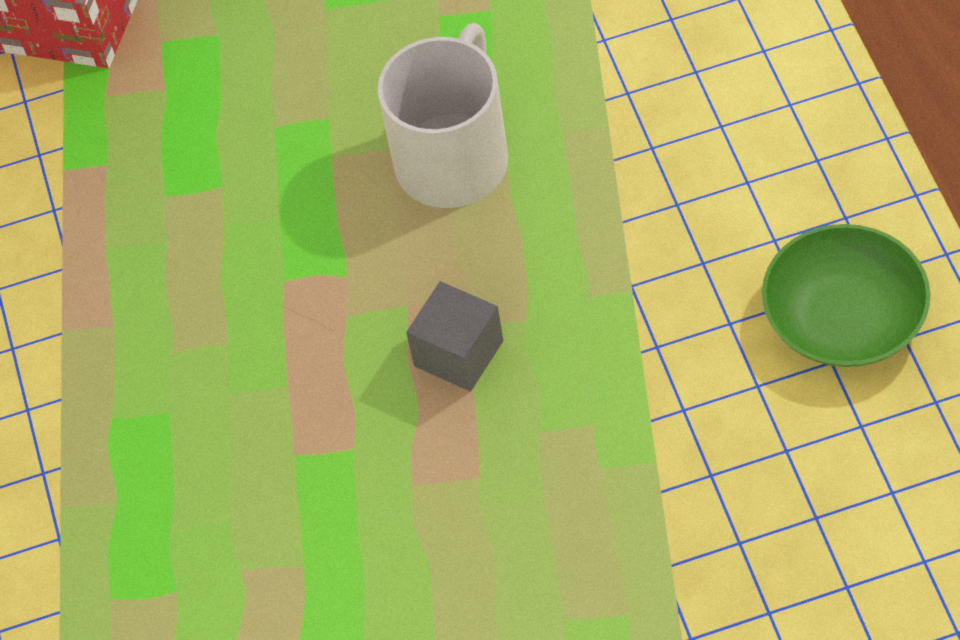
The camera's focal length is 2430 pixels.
Judging from the image, the mug is about 0.12 m long.
A straight line from the mug at (441, 100) to the bowl at (846, 295) would be 0.32 m long.
The true width of the bowl is 0.11 m.
The true width of the mug is 0.08 m.
